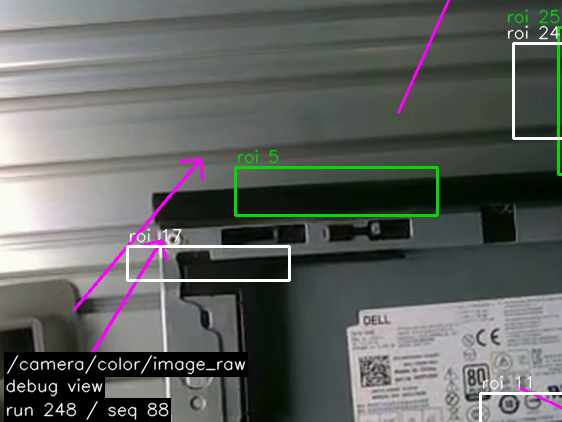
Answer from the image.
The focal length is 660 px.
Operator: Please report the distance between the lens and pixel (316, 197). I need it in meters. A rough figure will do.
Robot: 0.21 metres
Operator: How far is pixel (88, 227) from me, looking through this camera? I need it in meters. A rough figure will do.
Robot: 0.37 metres
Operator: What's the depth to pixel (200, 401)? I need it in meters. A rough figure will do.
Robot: 0.20 metres
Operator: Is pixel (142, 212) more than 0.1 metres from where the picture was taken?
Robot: Yes
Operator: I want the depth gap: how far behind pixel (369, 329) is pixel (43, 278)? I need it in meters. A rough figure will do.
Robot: 0.14 metres
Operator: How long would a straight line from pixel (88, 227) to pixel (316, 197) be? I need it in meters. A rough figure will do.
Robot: 0.20 metres
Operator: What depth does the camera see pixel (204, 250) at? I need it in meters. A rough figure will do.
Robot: 0.20 metres
